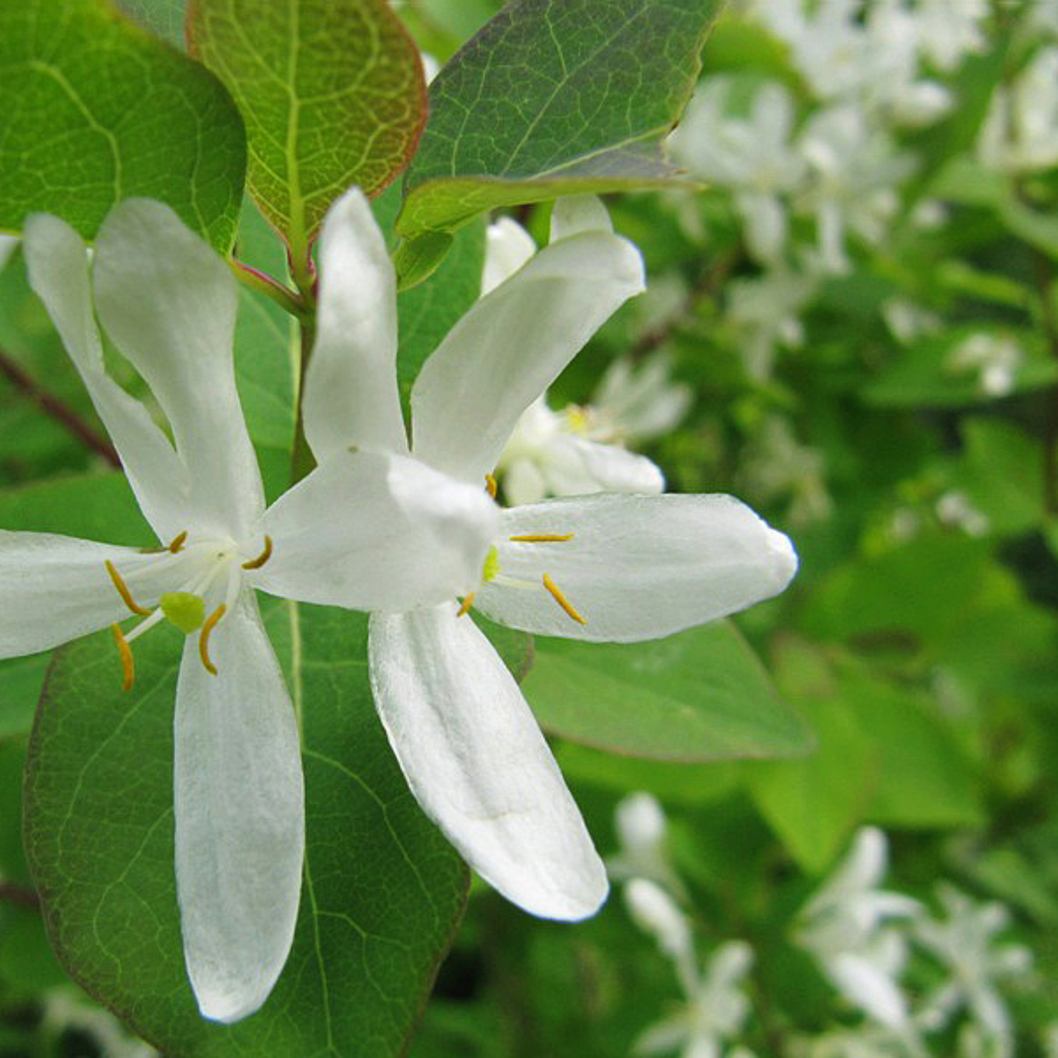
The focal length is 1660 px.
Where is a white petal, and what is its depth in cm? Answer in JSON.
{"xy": [237, 815], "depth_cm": 6.4}
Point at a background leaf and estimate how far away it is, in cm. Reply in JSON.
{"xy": [663, 699], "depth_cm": 8.7}
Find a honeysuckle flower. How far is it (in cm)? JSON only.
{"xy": [163, 581], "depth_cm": 6.7}
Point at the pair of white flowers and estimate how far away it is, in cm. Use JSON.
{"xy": [318, 551], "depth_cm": 6.3}
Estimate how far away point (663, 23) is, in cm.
6.6
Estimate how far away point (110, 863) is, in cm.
6.7
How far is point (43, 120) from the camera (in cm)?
6.0
